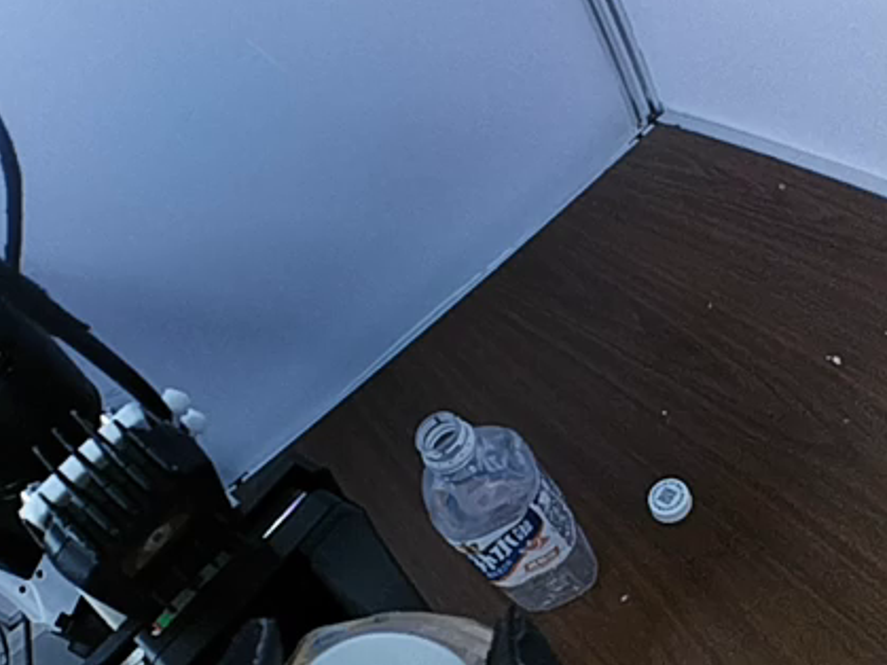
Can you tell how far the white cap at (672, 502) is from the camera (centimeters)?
45.2 cm.
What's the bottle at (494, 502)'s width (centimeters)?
6.4 cm.
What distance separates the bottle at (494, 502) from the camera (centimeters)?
37.3 cm.
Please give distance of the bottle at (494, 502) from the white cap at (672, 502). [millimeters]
166 mm.
